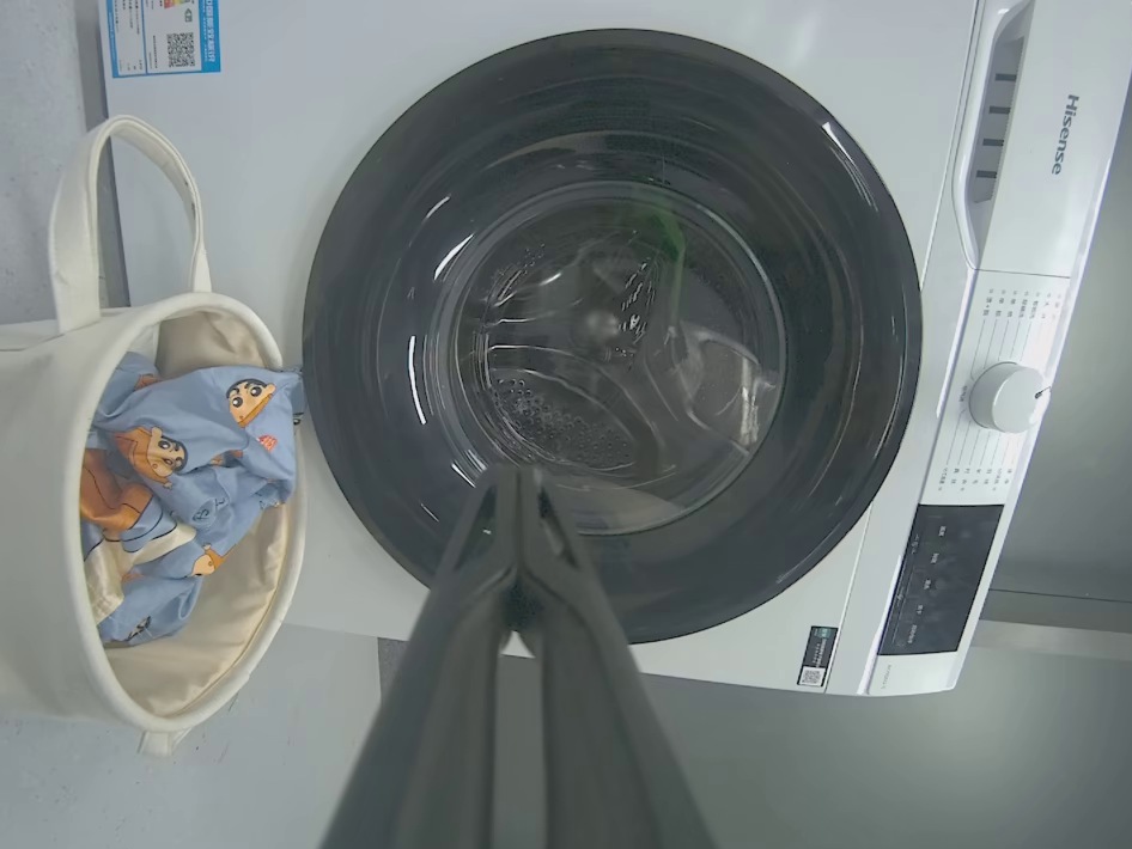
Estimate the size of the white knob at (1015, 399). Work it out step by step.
Physical span ≈ 6.5 cm
Edges: (973, 387), (1045, 408)
Apparent span = √((1045 - 973)² + (408 - 387)²) = 75 px
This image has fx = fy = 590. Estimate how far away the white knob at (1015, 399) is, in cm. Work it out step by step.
Depth = focal length · physical span / apparent span = 590 · 6.5 / 75 = 51.1 cm
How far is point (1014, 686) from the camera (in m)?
1.22
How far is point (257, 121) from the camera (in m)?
0.52
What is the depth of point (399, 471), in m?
0.56
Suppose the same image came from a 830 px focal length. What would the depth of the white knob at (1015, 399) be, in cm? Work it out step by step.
Depth = focal length · physical span / apparent span = 830 · 6.5 / 75 = 71.9 cm
